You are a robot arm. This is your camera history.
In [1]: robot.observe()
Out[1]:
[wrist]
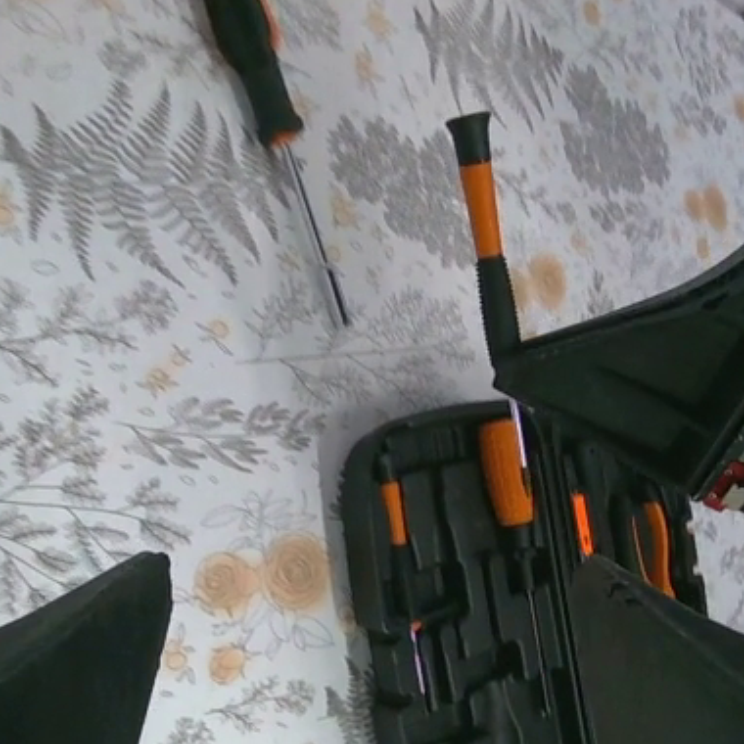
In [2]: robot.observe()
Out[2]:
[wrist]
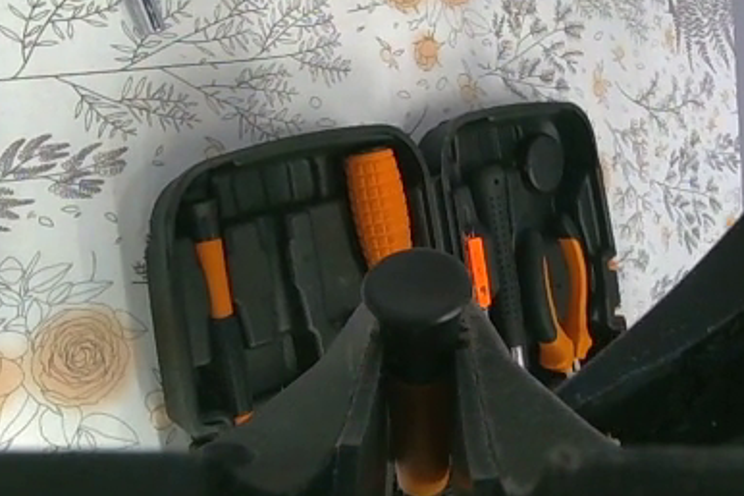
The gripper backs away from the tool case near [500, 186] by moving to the left.
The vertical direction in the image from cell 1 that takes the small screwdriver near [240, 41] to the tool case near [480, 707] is down.
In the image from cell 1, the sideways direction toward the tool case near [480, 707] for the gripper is right.
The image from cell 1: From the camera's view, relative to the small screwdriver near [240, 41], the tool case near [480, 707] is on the right.
